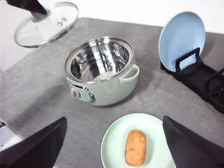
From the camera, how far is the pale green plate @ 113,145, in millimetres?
447mm
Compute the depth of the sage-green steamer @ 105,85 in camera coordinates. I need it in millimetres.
462mm
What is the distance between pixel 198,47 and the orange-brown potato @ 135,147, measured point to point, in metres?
0.41m
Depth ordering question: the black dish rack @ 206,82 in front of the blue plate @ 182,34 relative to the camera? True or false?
true
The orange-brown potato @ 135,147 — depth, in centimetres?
39cm
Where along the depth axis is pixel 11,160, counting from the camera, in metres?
0.07m
